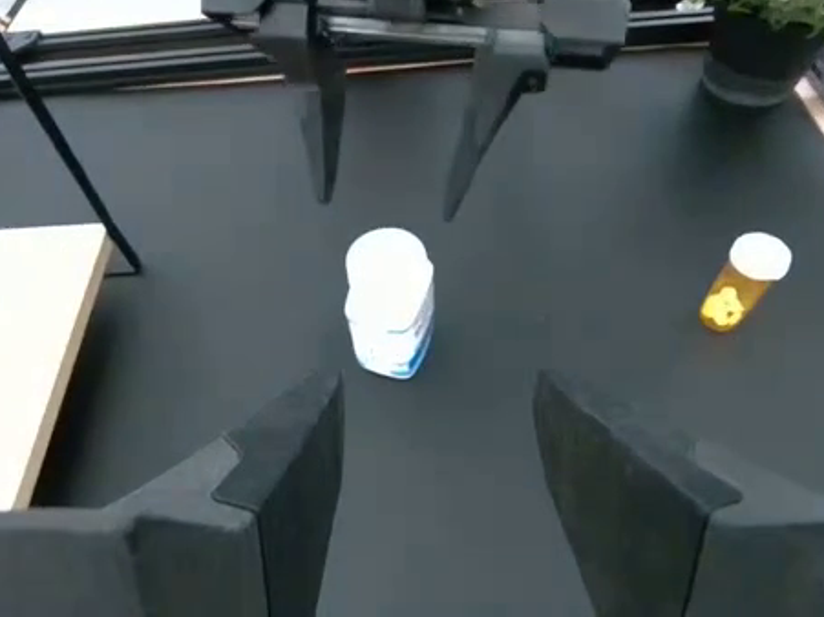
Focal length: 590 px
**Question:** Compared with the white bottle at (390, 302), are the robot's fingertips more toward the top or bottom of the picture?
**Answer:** bottom

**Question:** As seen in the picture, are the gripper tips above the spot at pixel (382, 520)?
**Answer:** yes

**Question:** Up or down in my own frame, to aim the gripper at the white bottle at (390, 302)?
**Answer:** down

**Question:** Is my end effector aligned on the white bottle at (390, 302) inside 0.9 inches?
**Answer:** no

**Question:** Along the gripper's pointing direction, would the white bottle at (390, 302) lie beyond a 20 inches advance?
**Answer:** no

